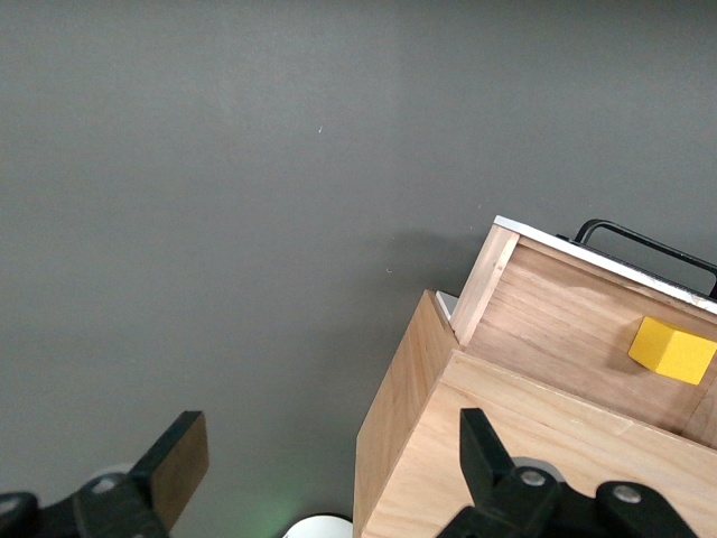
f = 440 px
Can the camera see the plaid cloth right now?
no

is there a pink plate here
no

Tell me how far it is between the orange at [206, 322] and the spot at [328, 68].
no orange visible

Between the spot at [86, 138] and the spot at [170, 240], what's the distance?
6.5 inches

